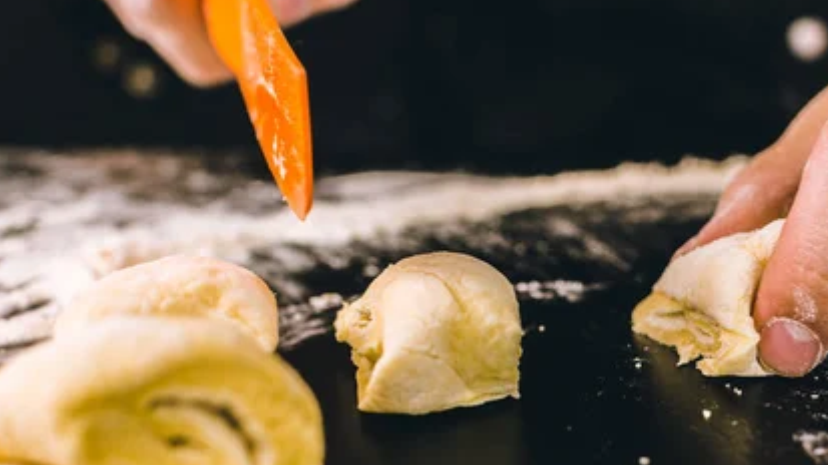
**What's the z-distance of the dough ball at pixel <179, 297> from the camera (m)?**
0.383

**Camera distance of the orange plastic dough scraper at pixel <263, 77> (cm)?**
41.7

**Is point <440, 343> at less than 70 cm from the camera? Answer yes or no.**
Yes

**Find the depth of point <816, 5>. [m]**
0.621

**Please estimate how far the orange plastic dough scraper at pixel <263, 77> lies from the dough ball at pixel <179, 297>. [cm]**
6.6

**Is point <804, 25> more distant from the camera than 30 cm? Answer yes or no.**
Yes

